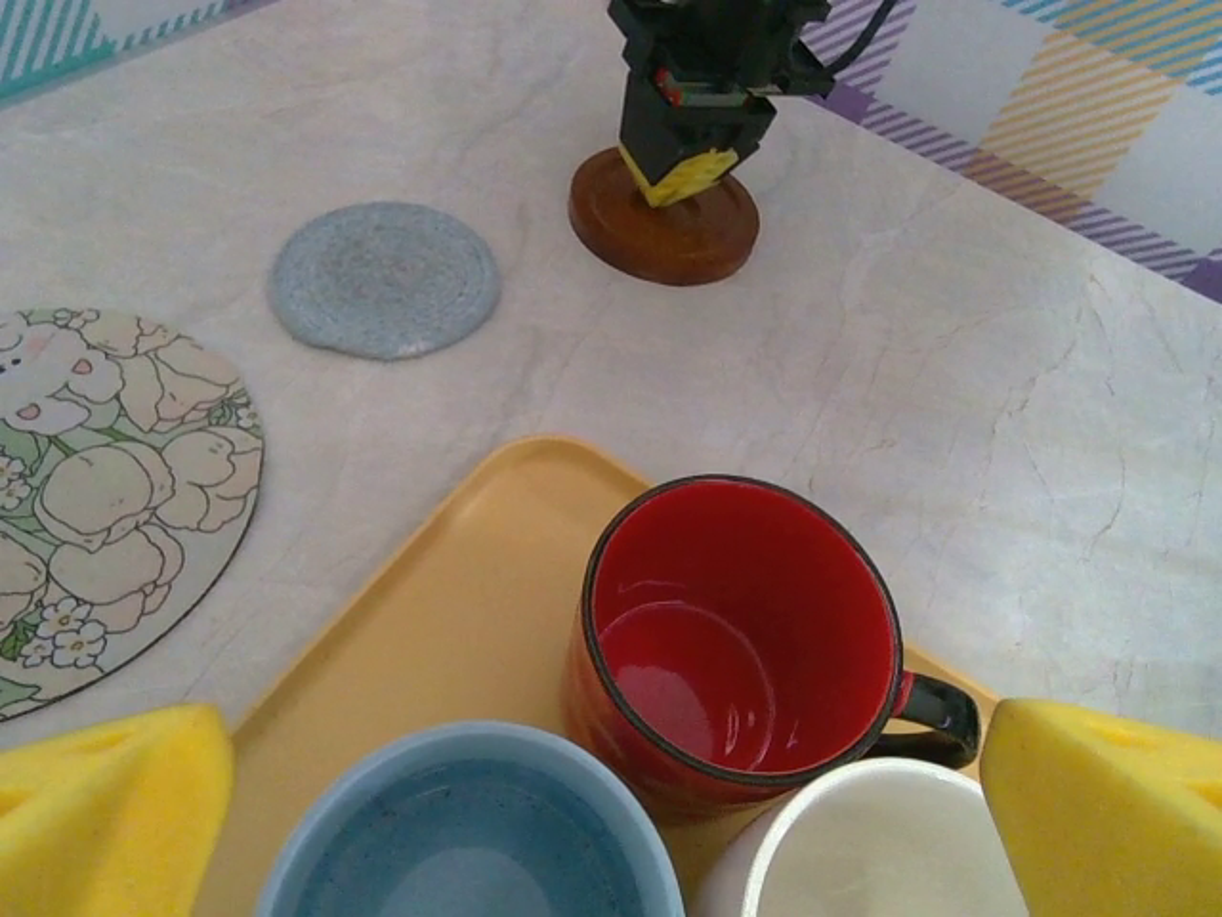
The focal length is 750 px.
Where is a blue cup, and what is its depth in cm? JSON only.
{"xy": [468, 820], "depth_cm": 23.1}
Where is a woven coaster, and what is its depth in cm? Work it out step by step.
Location: (384, 281)
Edge pixels: (272, 280), (497, 280)
Size in the image = 497 - 272 = 225 px
True size ≈ 10.7 cm
Distance = focal length × true size / size in the image = 750 × 10.7 / 225 = 35.7 cm
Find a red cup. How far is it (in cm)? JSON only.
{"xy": [736, 669], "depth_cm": 27.4}
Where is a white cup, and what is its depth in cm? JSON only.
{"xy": [888, 835], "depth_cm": 19.3}
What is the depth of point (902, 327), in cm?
41.1
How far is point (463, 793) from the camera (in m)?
0.233
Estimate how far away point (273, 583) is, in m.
0.276
